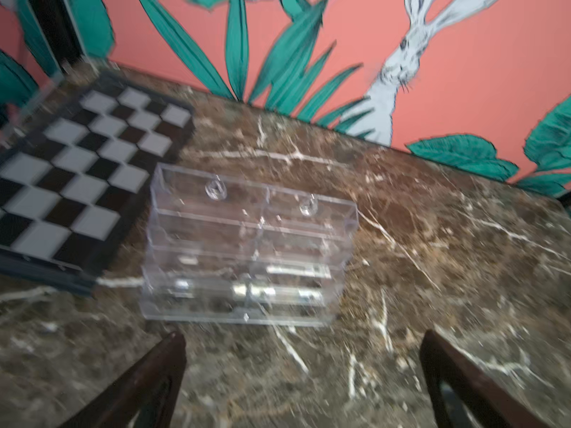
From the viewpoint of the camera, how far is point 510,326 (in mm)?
360

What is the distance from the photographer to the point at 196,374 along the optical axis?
236 millimetres

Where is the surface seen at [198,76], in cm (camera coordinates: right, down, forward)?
(-15.5, -23.3, 44.0)

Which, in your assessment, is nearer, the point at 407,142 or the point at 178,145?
the point at 178,145

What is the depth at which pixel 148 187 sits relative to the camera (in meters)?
0.28

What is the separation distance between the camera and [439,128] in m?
0.50

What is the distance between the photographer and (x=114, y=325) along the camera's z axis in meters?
0.24

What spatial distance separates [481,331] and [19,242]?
54.8 centimetres

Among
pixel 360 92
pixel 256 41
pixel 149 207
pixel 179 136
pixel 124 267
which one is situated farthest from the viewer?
pixel 360 92

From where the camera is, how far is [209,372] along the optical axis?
0.24 meters

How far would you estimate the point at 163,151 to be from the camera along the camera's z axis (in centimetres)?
30.3

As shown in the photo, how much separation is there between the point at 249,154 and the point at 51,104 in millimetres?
267

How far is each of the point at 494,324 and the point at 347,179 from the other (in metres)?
0.31

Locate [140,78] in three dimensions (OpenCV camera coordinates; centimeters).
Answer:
(-23.9, -21.1, 40.9)

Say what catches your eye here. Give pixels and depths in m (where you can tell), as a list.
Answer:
- clear acrylic tiered rack [246,248]
- black-and-white checkered board [64,178]: 0.255 m

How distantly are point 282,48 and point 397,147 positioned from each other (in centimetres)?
32.8

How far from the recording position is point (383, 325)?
308 mm
